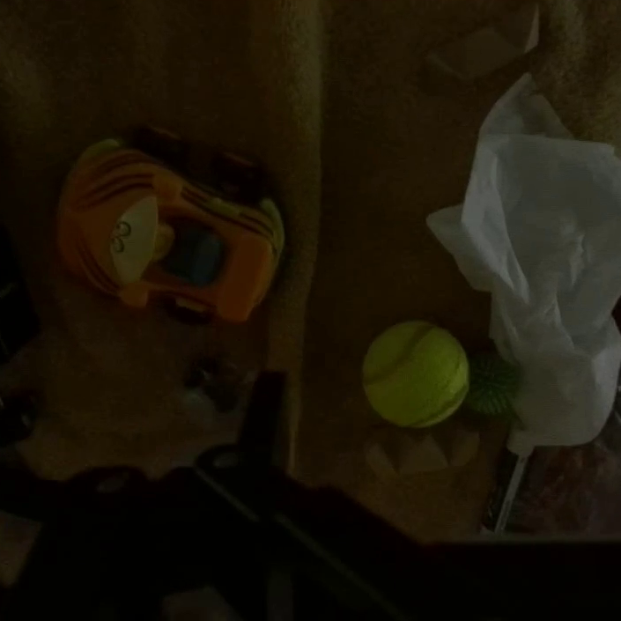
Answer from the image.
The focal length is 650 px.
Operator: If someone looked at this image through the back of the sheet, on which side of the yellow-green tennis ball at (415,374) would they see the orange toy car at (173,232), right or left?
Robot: right
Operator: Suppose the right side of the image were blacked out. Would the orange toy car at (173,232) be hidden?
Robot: no
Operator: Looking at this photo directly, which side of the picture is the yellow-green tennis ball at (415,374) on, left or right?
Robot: right
